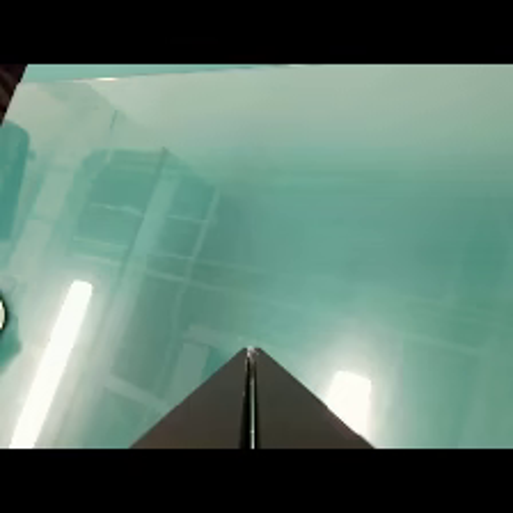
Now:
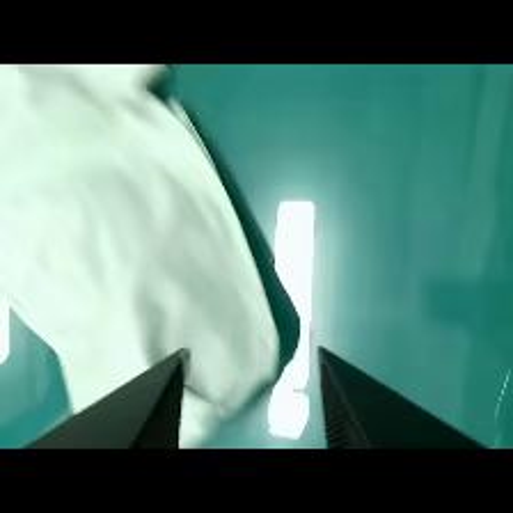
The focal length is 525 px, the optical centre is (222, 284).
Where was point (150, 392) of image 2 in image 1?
on the gripper
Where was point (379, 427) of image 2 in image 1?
on the gripper
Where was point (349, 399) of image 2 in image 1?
on the gripper
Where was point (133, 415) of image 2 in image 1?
on the gripper
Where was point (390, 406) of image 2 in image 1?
on the gripper
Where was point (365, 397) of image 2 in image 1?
on the gripper
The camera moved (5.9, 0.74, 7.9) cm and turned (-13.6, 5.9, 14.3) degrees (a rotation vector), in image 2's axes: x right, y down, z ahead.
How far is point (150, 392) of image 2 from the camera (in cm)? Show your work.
In image 1: it moves with the camera, so can't triangulate
Depth by eye ≈ 13.1 cm
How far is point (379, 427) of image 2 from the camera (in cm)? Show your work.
In image 1: it moves with the camera, so can't triangulate
Depth by eye ≈ 11.0 cm
